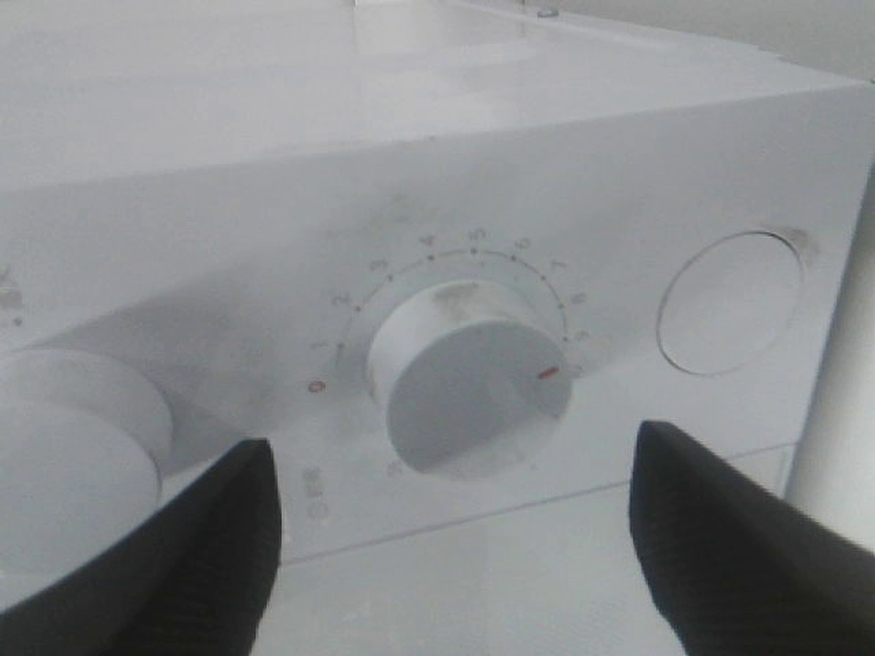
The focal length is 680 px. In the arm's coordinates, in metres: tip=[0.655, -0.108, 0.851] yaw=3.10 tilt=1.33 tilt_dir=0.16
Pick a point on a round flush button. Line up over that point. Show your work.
Round flush button: at (730, 305)
Going straight down, the gripper lands at: (673, 437)
Gap right in the image ≈ -0.023 m, ignoring height (the point only appears right of the landing spot because of the viewpoint)
Gap up in the image ≈ 0.012 m
Image right, in the arm's axes = (cos(yaw), sin(yaw)) = (cos(3.10), sin(3.10)) = (-0.999, 0.042)
Image up, in the arm's axes = (-sin(yaw), cos(yaw)) = (-0.042, -0.999)
Move = gap right × image right + gap up × image up = -0.023 × (-0.999, 0.042) + 0.012 × (-0.042, -0.999) = (0.022, -0.013) m
Target = tip + move = (0.655, -0.108) + (0.022, -0.013) = (0.677, -0.121) m
Length of the move = √(0.022² + (-0.013)²) = 0.026 m
Lined up to begin with (within 0.02 m)? 0.026 ≥ 0.02, so no
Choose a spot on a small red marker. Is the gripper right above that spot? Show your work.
Small red marker: at (548, 373)
Going straight down, the gripper lands at: (673, 437)
Gap right in the image ≈ -0.010 m
Gap up in the image ≈ 0.013 m
Image right, in the arm's axes = (cos(yaw), sin(yaw)) = (cos(3.10), sin(3.10)) = (-0.999, 0.042)
Image up, in the arm's axes = (-sin(yaw), cos(yaw)) = (-0.042, -0.999)
Move = gap right × image right + gap up × image up = -0.010 × (-0.999, 0.042) + 0.013 × (-0.042, -0.999) = (0.009, -0.013) m
Target = tip + move = (0.655, -0.108) + (0.009, -0.013) = (0.664, -0.121) m
Length of the move = √(0.009² + (-0.013)²) = 0.016 m
Lined up (within 0.02 m)? 0.016 < 0.02, so yes
